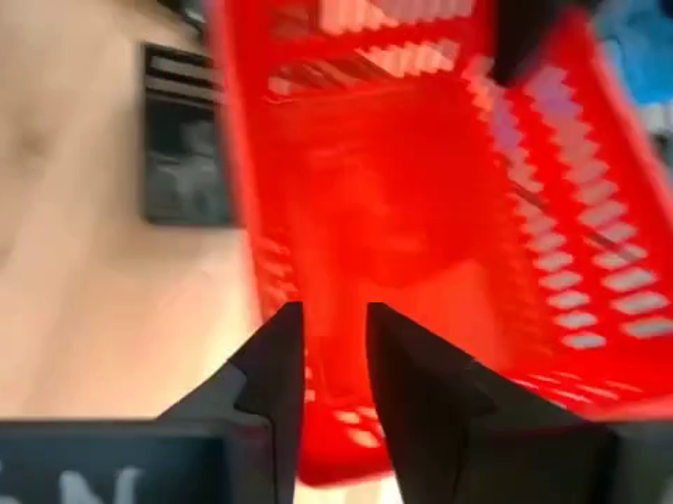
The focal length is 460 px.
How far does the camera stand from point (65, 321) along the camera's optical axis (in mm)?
313

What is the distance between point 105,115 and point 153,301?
164 mm

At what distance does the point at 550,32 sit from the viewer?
150mm

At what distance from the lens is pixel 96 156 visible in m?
0.353

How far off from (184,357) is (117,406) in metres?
0.061

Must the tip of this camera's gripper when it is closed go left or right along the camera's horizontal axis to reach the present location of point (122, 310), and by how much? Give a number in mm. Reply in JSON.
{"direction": "left", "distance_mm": 166}

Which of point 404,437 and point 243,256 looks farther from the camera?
point 243,256

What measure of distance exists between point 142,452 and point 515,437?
38 millimetres

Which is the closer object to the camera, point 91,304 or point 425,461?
point 425,461

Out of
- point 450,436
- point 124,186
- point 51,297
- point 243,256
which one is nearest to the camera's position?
point 450,436

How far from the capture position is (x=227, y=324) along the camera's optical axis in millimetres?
388

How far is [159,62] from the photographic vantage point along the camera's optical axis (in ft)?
1.190

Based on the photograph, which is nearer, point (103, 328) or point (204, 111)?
point (103, 328)

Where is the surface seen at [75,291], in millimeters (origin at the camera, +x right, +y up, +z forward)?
(-195, -30, 321)

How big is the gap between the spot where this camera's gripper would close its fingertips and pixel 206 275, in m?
0.299

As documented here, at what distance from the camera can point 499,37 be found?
15.4 cm

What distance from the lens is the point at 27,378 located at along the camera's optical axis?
11.42 inches

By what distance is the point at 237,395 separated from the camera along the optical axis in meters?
0.063

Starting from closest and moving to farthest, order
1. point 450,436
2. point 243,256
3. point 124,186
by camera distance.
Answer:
point 450,436
point 124,186
point 243,256

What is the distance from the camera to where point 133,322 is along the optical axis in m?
0.341

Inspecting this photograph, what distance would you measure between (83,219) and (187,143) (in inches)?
4.58

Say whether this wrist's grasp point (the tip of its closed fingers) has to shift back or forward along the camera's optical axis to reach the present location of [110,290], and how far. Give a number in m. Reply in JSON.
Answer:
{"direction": "forward", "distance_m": 0.227}

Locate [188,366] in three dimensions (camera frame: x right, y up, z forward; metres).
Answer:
(-0.120, -0.093, 0.359)

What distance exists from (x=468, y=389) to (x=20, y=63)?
0.415m

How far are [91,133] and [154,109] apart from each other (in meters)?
0.061

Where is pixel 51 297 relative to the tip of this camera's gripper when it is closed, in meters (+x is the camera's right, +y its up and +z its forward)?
(-0.207, -0.015, 0.201)

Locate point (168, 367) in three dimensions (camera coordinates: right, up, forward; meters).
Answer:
(-0.133, -0.092, 0.349)
